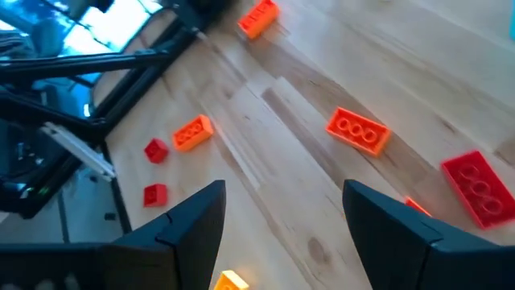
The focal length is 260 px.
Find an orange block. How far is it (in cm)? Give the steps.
Location: (359, 131)
Edge pixels: (331, 117), (385, 144)
Apparent span = sqrt((385 - 331)**2 + (144 - 117)**2) = 60 px
Real span ~ 6.7 cm
Depth = focal length * real span / apparent span = 260 * 6.7 / 60 = 29.0 cm
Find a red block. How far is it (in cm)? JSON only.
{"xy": [475, 187], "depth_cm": 23.1}
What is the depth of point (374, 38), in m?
0.34
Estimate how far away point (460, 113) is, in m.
0.27
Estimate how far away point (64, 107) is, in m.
0.52
